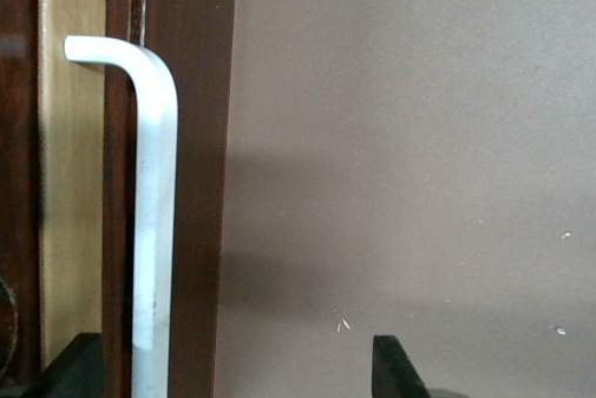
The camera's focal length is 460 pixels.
The range from the camera to the handle seen at 146,69 is 130mm.
In the end effector frame, the vertical misalignment between the approach axis and the handle seen at 146,69 is 98mm up.
Relative to the jaws, the side-to-side position of the handle seen at 146,69 is 24mm left.
